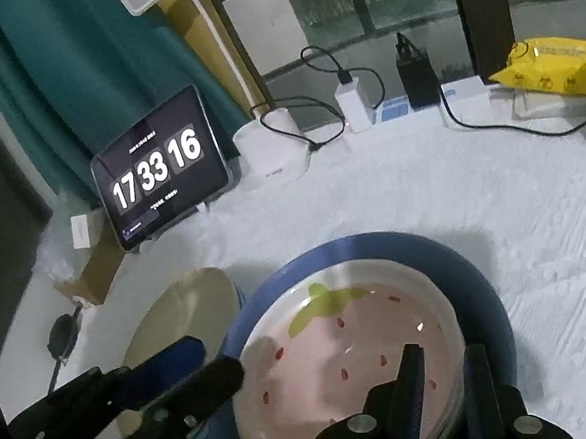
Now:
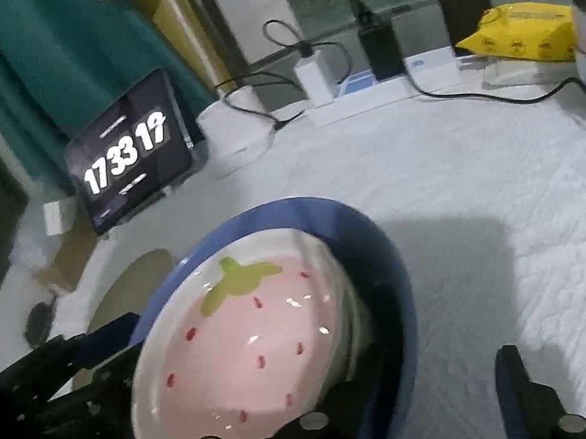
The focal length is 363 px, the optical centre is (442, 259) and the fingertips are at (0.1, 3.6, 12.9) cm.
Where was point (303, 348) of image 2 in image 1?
[386, 360]
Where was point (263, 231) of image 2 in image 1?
[352, 261]
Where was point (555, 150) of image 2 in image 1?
[583, 182]
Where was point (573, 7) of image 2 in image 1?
out of view
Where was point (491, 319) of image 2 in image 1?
[540, 331]
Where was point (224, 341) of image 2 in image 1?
[309, 358]
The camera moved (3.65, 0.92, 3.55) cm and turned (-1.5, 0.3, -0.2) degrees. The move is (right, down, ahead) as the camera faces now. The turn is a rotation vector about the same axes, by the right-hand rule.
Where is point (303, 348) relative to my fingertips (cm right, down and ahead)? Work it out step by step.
Same point in image 1: (386, 360)
Lens distortion: too large to triangulate
Estimated depth ≈ 17.0 cm
Right of the camera ≈ -7.0 cm
Down from the camera ≈ 4.5 cm
From the fingertips = (right, down, depth) − fingertips = (-7.0, 4.5, 17.0) − (0.1, 3.6, 12.9) = (-7.1, 0.9, 4.1) cm
Between the fingers? no
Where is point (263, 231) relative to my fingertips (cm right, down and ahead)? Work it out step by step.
Same point in image 1: (352, 261)
Lens distortion: too large to triangulate
Estimated depth ≈ 15.6 cm
Right of the camera ≈ -8.4 cm
Down from the camera ≈ -1.3 cm
From the fingertips = (right, down, depth) − fingertips = (-8.4, -1.3, 15.6) − (0.1, 3.6, 12.9) = (-8.5, -4.9, 2.7) cm
Between the fingers? no
